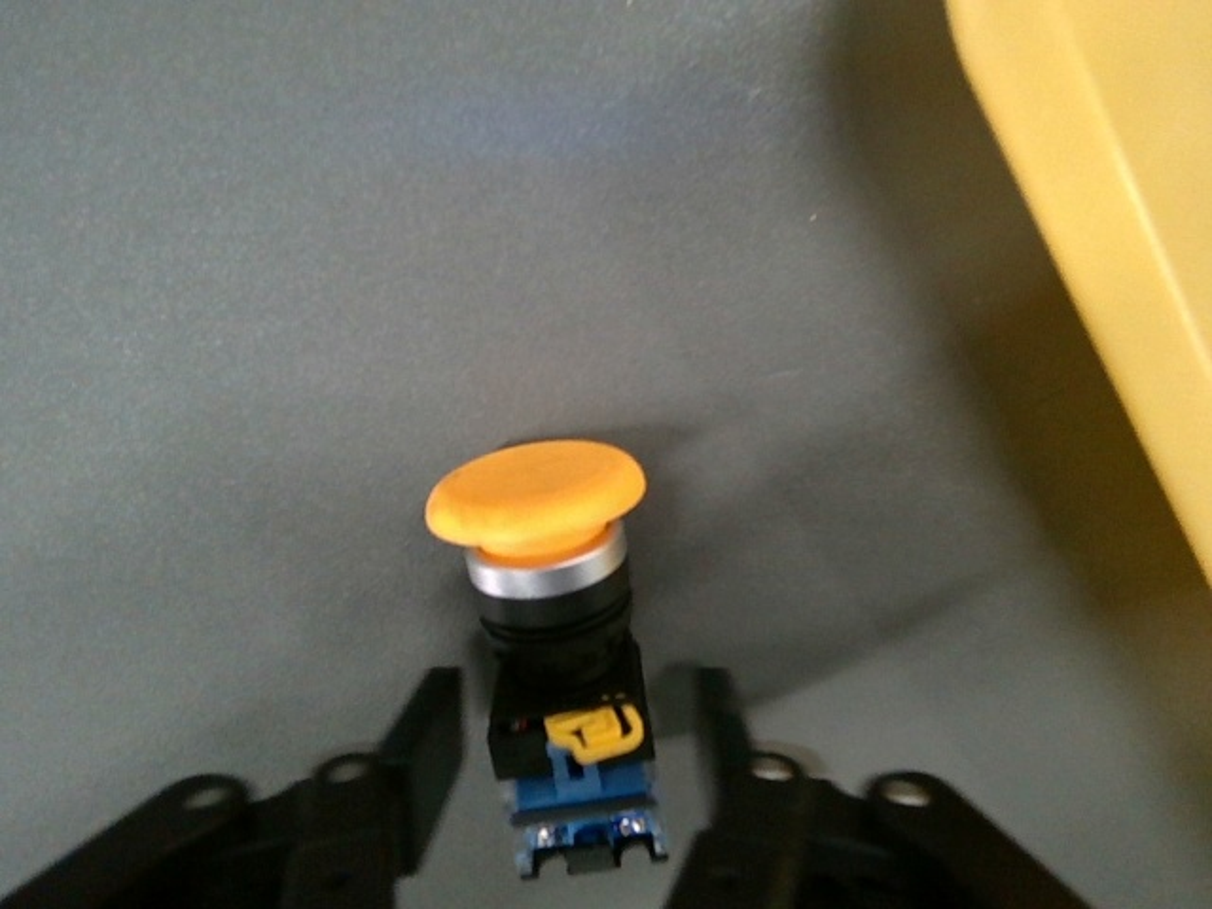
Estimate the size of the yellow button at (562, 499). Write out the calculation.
Physical size ≈ 3.9 cm
Endpoints: (427, 522), (645, 486)
Apparent size = √((645 - 427)² + (522 - 486)²) = 221 px
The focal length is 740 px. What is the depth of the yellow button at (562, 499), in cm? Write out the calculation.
Depth = focal length · physical size / apparent size = 740 · 3.9 / 221 = 13.1 cm
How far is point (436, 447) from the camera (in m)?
0.15
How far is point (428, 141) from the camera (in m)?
0.13
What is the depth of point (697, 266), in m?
0.14
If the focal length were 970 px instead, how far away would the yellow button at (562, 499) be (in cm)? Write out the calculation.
Depth = focal length · physical size / apparent size = 970 · 3.9 / 221 = 17.1 cm
